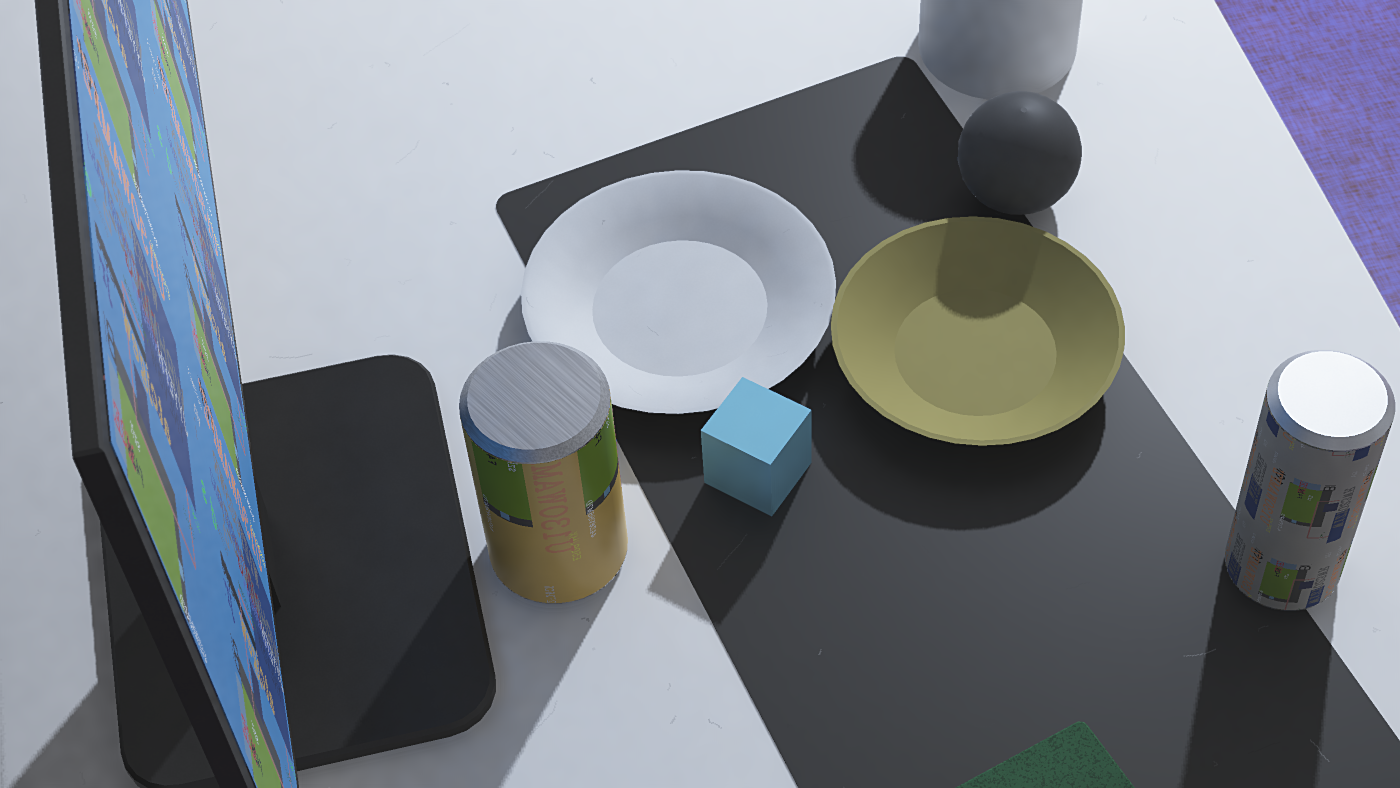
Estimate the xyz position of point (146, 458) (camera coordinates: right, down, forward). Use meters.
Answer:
(-0.156, 0.018, 0.650)

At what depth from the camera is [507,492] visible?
1001 millimetres

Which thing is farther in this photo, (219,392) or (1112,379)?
(1112,379)

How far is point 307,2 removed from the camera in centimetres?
132.7

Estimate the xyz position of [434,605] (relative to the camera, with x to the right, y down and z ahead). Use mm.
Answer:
(-123, 98, 1065)

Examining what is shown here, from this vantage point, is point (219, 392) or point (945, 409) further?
point (945, 409)

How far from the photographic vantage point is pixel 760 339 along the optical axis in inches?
45.53

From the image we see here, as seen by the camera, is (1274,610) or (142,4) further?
(1274,610)

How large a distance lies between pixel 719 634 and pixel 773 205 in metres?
0.249

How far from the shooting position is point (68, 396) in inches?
23.23

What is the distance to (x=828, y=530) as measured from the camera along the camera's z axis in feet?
3.582

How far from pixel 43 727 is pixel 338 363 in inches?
9.29

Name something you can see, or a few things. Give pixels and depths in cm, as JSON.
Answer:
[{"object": "plate", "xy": [681, 287], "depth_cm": 118.1}, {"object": "can", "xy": [1308, 478], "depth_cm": 96.9}]

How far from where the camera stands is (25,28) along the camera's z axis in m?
1.324

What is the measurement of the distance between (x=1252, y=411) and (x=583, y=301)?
1.110 feet

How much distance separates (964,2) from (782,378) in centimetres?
23.8

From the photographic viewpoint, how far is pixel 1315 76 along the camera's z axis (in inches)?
95.39

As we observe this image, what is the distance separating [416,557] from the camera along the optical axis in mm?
1081
